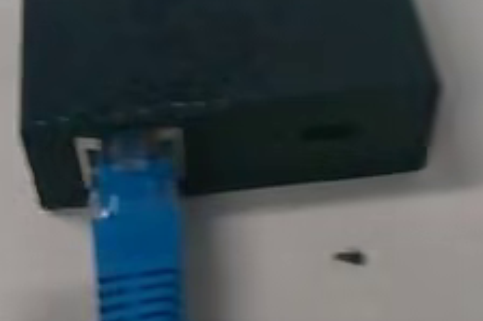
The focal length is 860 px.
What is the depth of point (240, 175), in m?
0.119
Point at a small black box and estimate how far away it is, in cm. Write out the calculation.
Position in the image: (251, 24)
Edge pixels: (23, 63), (418, 22)
Size in pixels = sqrt((418 - 23)^2 + (63 - 22)^2) = 397 px
Actual size ≈ 5.3 cm
Distance from the camera = focal length * actual size / size in pixels = 860 * 5.3 / 397 = 11.5 cm
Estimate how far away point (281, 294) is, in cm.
11.1
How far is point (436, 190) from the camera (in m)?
0.118
